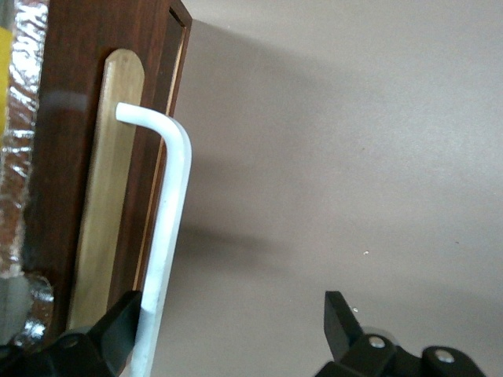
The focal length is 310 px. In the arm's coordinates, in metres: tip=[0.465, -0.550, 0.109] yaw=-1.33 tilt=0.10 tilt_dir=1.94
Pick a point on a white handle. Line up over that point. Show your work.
White handle: at (167, 235)
Going straight down, the gripper lands at: (255, 246)
Offset right in the image: about -0.021 m
Offset up in the image: about 0.048 m
Image right, in the arm's axes = (cos(yaw), sin(yaw)) = (cos(-1.33), sin(-1.33)) = (0.238, -0.971)
Image up, in the arm's axes = (-sin(yaw), cos(yaw)) = (0.971, 0.238)
Move = offset right * image right + offset up * image up = -0.021 * (0.238, -0.971) + 0.048 * (0.971, 0.238) = (0.042, 0.032) m
New position = tip + move = (0.465, -0.550) + (0.042, 0.032) = (0.507, -0.518) m
Distance to move = sqrt(0.042^2 + 0.032^2) = 0.053 m
Lined up to begin with (within 0.02 m)? 0.053 >= 0.02, so no
